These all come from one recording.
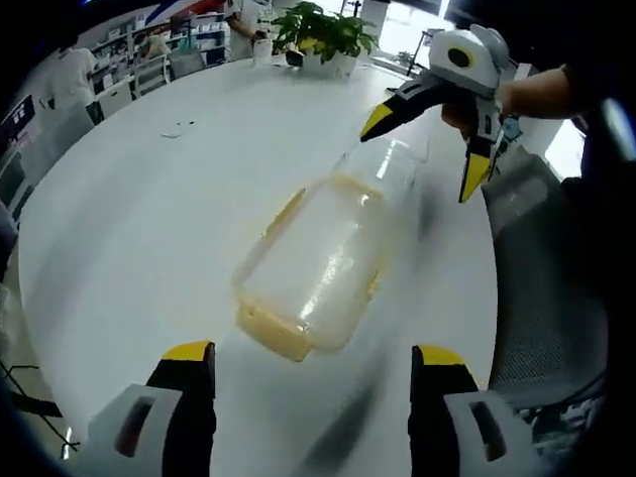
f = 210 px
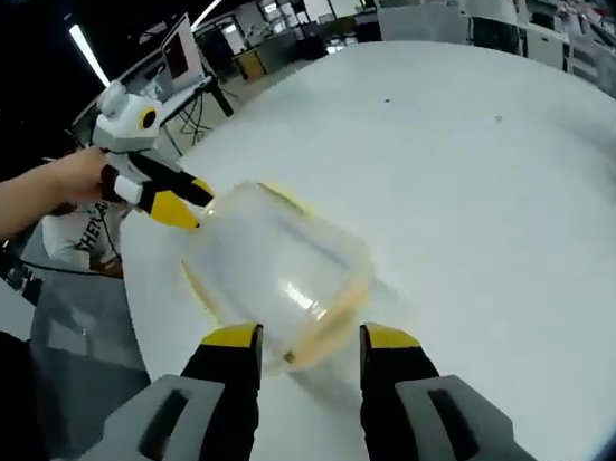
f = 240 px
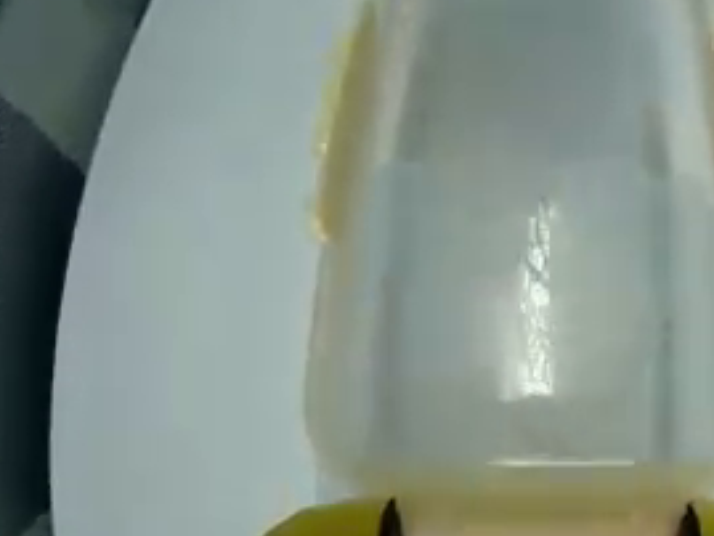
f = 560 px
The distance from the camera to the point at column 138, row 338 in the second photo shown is 0.26 meters.
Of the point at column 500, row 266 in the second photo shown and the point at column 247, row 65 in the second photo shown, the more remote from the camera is the point at column 247, row 65 in the second photo shown.
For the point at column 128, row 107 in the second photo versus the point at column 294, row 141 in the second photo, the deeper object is the point at column 294, row 141 in the second photo.
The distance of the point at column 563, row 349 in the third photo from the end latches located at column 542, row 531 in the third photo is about 0.07 meters.
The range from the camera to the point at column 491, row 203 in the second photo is 0.20 meters.
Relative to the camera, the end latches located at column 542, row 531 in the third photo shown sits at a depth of 0.11 meters.
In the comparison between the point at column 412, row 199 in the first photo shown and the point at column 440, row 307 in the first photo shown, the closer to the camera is the point at column 440, row 307 in the first photo shown.
